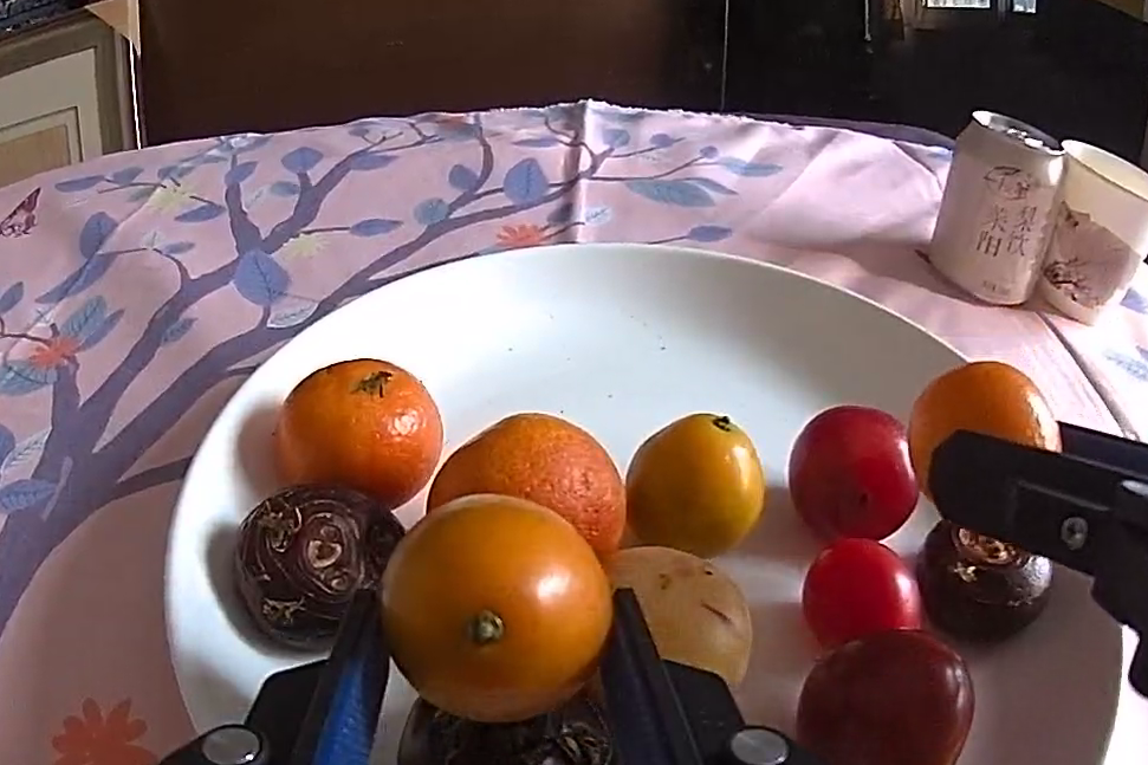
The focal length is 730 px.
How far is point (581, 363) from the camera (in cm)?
26.0
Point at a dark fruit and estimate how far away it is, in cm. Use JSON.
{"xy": [313, 548], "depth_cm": 16.1}
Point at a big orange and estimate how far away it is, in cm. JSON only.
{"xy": [537, 456], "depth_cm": 15.9}
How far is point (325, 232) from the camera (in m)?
0.36
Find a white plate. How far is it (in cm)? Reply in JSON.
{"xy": [622, 339], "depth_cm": 26.8}
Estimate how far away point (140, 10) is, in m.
0.86
